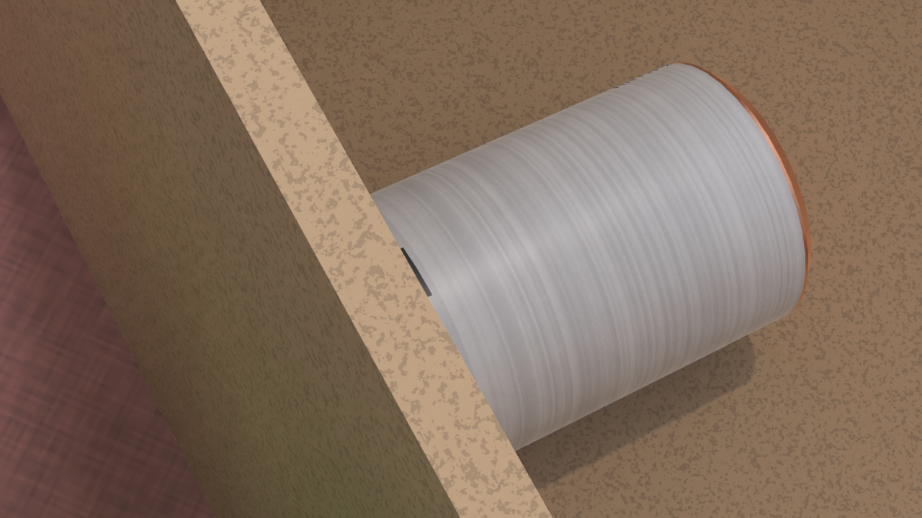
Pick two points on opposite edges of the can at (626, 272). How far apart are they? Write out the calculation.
Actual span ~ 7.2 cm
Endpoints: (548, 116), (675, 370)
Span in pixels = sqrt((675 - 548)**2 + (370 - 116)**2) = 284 px
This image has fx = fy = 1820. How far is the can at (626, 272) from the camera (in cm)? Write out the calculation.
Depth = focal length * actual span / span in pixels = 1820 * 7.2 / 284 = 46.1 cm
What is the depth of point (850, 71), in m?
0.550
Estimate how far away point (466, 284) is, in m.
0.424
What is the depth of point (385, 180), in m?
0.513
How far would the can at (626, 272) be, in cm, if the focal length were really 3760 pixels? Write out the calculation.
Depth = focal length * actual span / span in pixels = 3760 * 7.2 / 284 = 95.3 cm
